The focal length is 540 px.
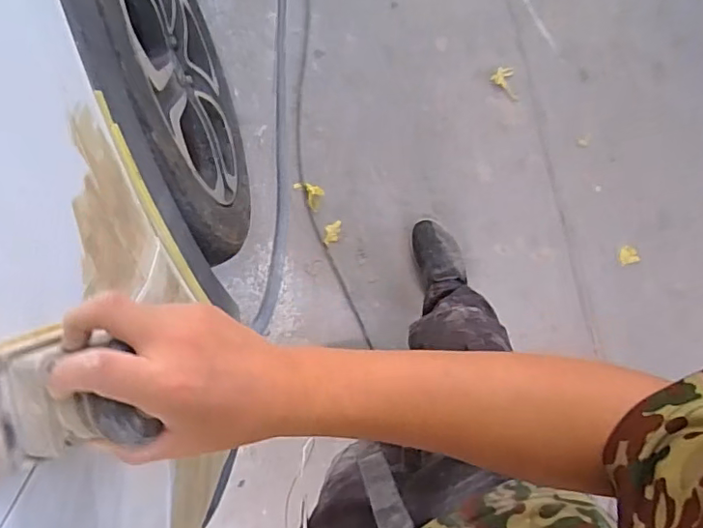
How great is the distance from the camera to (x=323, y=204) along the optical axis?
122.1 centimetres

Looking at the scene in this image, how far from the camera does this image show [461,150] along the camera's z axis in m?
1.194

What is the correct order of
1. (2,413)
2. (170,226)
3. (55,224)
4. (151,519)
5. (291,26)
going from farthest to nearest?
(291,26) → (170,226) → (151,519) → (55,224) → (2,413)

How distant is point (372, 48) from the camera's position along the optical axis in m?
1.185

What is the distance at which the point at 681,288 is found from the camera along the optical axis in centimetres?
125.3

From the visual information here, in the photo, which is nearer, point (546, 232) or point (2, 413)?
point (2, 413)

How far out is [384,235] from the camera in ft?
3.944

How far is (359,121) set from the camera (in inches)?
46.88

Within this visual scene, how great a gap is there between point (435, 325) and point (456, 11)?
75.9cm

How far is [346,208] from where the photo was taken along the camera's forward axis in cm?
120.4

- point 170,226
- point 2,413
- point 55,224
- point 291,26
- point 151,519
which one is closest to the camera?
point 2,413

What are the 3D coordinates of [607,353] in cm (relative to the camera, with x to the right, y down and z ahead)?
(60.5, 21.1, 128.4)

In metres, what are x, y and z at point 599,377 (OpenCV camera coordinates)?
(0.148, 0.068, 0.325)

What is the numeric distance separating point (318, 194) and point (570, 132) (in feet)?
1.861

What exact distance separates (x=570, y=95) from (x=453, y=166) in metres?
0.294

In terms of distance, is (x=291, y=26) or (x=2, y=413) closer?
(x=2, y=413)

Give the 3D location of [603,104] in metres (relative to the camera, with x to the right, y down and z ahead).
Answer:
(0.551, -0.348, 1.191)

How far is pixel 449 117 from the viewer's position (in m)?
1.183

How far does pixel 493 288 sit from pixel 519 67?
1.602 ft

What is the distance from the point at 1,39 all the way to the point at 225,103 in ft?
2.657

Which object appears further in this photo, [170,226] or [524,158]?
[524,158]

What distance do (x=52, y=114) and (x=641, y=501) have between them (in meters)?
0.436

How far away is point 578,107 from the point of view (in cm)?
117.8
